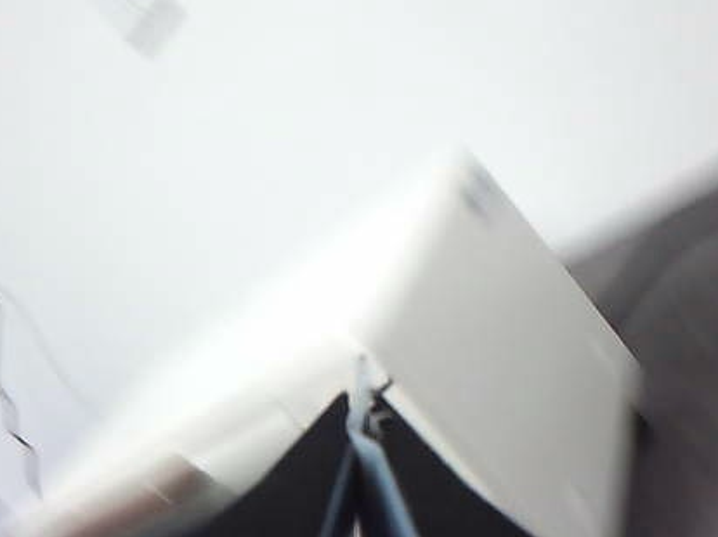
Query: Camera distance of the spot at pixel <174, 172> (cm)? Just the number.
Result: 86.6
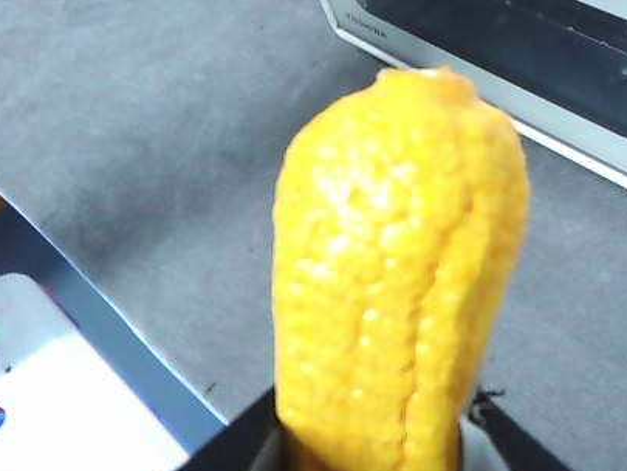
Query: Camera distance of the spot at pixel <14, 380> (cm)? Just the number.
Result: 52.7
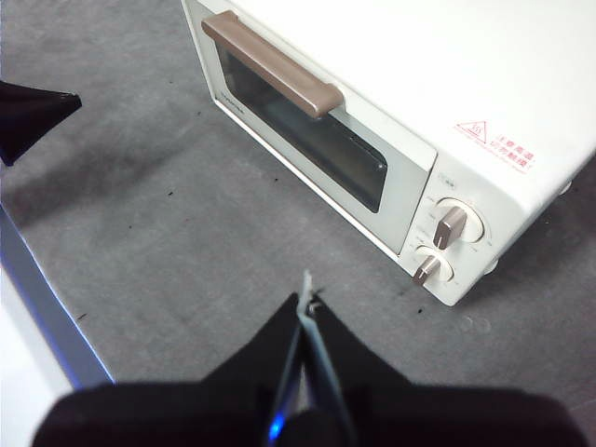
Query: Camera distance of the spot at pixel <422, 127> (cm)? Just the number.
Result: 25.8
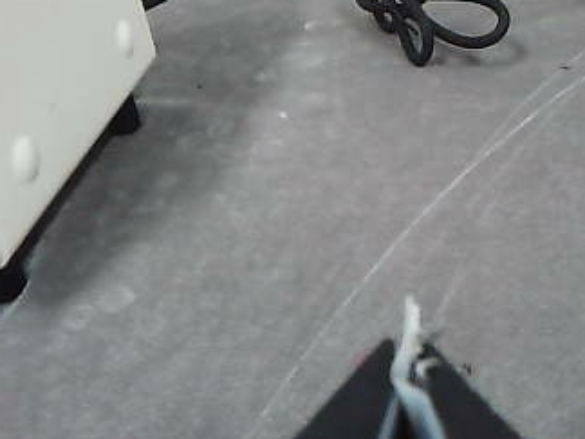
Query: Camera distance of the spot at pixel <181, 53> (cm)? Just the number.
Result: 56.3
